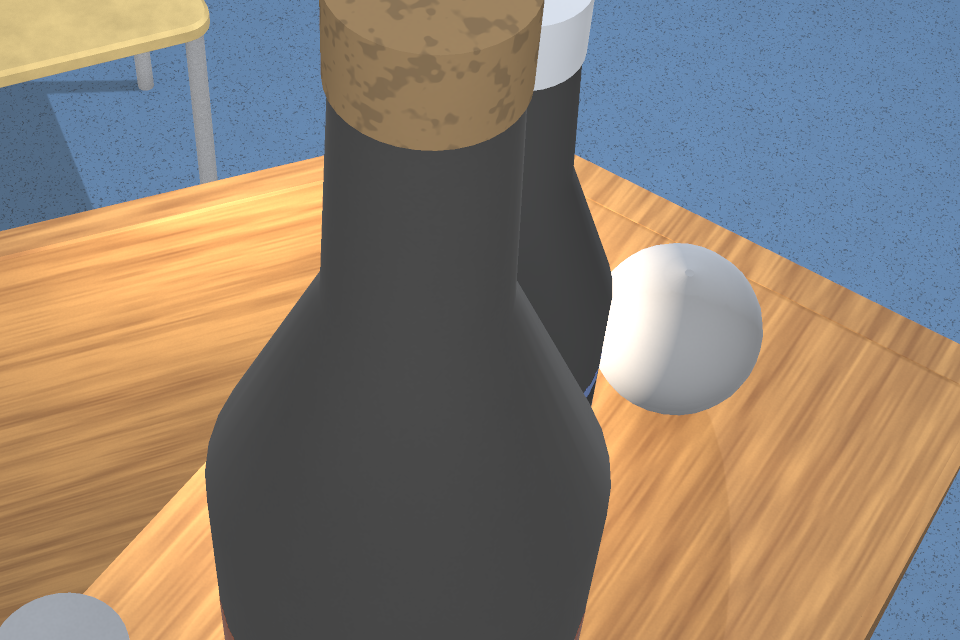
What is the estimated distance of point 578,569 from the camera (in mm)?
288

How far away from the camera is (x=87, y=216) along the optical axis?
583 millimetres

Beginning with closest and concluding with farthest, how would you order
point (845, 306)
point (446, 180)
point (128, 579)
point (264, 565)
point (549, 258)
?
point (446, 180) → point (264, 565) → point (549, 258) → point (128, 579) → point (845, 306)

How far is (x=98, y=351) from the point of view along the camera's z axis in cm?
62.6

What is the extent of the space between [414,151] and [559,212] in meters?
0.14

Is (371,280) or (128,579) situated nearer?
(371,280)

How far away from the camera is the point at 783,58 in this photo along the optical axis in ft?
9.93

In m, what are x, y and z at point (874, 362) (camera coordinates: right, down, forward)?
(0.138, 0.015, 0.562)

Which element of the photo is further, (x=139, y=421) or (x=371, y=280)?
(x=139, y=421)

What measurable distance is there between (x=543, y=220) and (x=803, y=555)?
0.20 metres

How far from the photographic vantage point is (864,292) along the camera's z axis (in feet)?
8.76

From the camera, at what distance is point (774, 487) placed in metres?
0.53

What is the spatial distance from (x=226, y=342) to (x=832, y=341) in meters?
0.24

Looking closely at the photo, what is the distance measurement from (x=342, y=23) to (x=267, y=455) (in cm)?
9.4

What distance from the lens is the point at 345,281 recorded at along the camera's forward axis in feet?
0.80

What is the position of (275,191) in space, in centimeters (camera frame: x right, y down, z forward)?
(-7.6, -4.8, 59.7)

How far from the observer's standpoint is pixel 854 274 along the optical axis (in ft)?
8.84

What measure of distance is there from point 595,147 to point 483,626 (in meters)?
2.60

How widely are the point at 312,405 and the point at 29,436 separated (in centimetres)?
41.8

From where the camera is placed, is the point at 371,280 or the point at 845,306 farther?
the point at 845,306

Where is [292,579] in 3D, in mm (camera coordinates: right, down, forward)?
(-32, 45, 277)

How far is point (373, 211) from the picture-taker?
228 mm

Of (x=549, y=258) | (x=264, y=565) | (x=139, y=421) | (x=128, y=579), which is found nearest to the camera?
(x=264, y=565)
